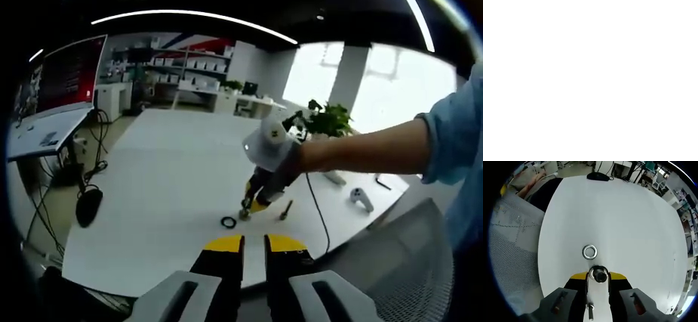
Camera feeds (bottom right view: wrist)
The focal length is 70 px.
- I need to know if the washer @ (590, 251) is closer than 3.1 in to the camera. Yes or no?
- No.
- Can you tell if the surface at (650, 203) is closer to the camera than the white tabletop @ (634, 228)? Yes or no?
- No.
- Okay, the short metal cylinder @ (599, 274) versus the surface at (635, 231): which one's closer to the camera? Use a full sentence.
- Looking at the short metal cylinder @ (599, 274) and the surface at (635, 231), the camera sits closer to the short metal cylinder @ (599, 274).
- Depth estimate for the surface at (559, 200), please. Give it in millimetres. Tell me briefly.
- The surface at (559, 200) sits 202 mm from the camera.
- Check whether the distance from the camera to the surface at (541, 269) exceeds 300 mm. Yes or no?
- No.
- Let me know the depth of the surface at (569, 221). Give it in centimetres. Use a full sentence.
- The distance from the camera to the surface at (569, 221) is 18.4 cm.
